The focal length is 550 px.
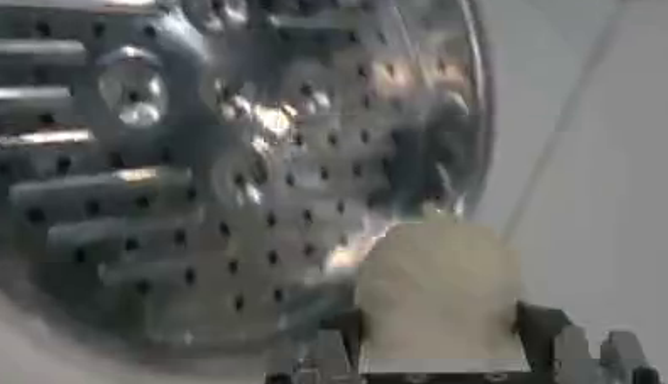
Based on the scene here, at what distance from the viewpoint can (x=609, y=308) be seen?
470 millimetres

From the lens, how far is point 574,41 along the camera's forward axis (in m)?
0.739

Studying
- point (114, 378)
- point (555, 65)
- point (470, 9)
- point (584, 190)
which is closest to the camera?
point (470, 9)

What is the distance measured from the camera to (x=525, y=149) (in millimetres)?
671

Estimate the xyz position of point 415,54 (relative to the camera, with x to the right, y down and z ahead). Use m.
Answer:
(0.058, -0.097, 0.385)

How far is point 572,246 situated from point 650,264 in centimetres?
9.3

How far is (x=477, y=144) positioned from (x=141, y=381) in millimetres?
314

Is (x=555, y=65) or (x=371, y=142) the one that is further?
(x=555, y=65)

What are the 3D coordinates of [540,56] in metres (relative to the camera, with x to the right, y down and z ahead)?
(0.275, -0.180, 0.702)

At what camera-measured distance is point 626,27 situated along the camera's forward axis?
26.51 inches

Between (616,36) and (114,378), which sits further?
(616,36)

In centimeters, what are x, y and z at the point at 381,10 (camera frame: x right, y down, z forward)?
(3.4, -12.7, 38.8)

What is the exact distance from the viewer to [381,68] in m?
0.391

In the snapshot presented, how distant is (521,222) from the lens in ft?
2.050

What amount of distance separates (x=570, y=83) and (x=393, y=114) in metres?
0.426

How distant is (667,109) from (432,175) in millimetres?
345

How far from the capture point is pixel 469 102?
35.6 cm

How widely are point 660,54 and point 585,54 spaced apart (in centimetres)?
12.1

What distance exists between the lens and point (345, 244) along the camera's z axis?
38.2 centimetres

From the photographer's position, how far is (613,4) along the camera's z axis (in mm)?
725

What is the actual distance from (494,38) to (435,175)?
1.212ft

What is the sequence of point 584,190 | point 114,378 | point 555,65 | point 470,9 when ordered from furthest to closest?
point 555,65 → point 584,190 → point 114,378 → point 470,9
